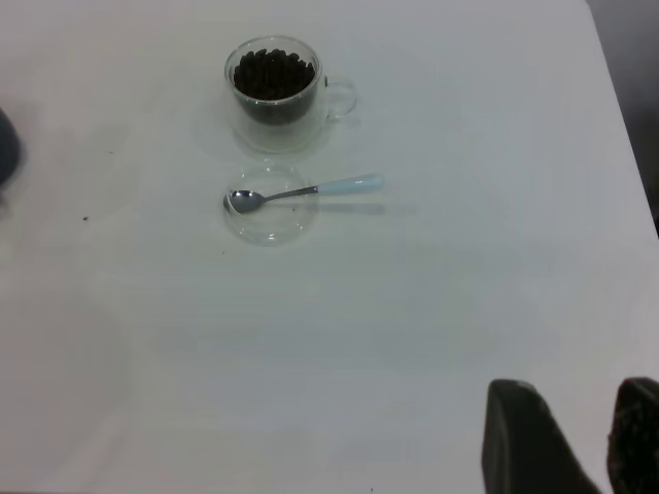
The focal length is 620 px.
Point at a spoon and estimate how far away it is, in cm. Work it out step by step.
Location: (245, 201)
Edge pixels: (223, 204), (383, 184)
Size in the image = sqrt((383 - 223)**2 + (204 - 184)**2) = 161 px
Actual size ~ 14.6 cm
Depth = focal length * actual size / size in the image = 620 * 14.6 / 161 = 56.2 cm
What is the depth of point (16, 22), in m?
0.697
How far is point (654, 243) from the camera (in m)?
0.536
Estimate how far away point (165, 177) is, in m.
0.583
